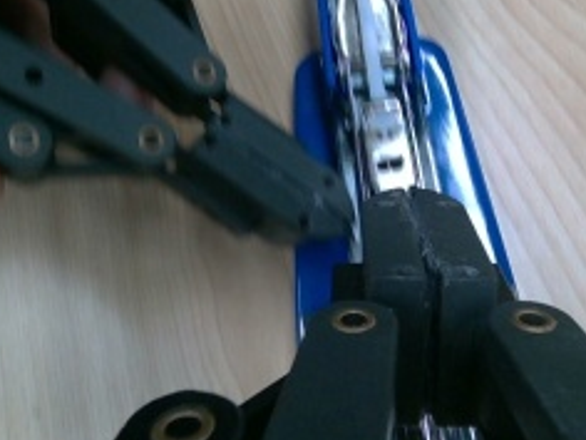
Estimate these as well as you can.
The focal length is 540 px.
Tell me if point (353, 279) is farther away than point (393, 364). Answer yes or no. yes
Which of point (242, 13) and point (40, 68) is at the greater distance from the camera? point (242, 13)
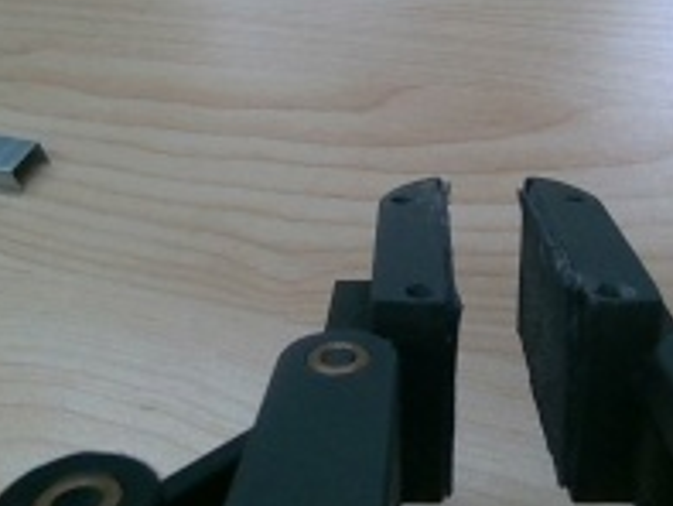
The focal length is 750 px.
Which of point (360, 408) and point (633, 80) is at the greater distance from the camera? point (633, 80)
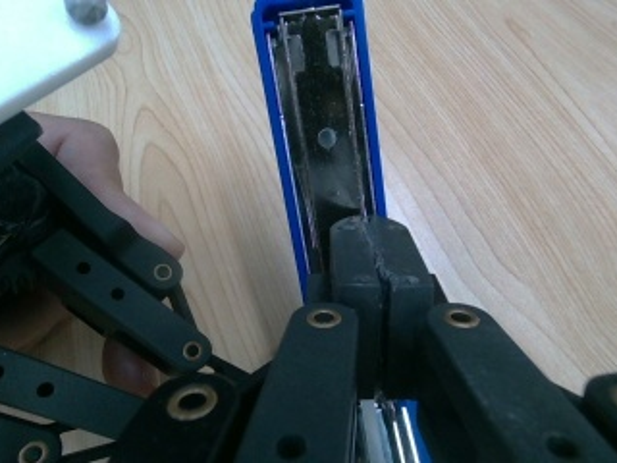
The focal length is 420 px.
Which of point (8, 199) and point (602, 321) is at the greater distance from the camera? point (602, 321)
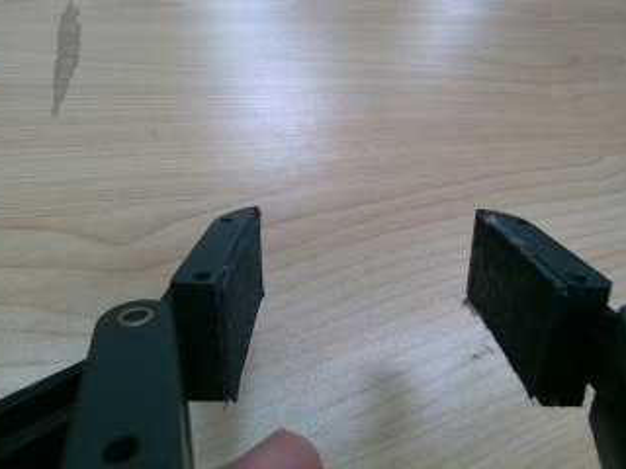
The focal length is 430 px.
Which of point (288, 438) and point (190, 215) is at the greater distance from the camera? point (190, 215)
